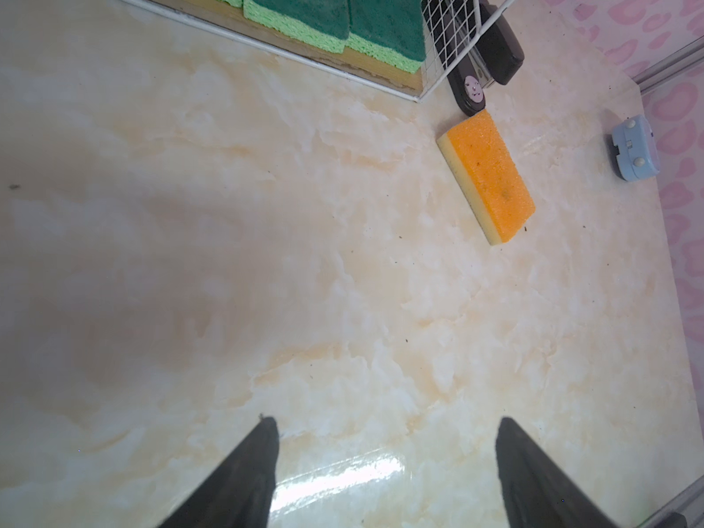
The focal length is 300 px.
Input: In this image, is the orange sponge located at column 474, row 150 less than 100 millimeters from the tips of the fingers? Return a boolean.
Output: False
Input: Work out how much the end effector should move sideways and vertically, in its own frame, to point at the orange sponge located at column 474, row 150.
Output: 91 millimeters right and 52 millimeters up
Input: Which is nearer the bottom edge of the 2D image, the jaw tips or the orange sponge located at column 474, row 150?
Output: The jaw tips
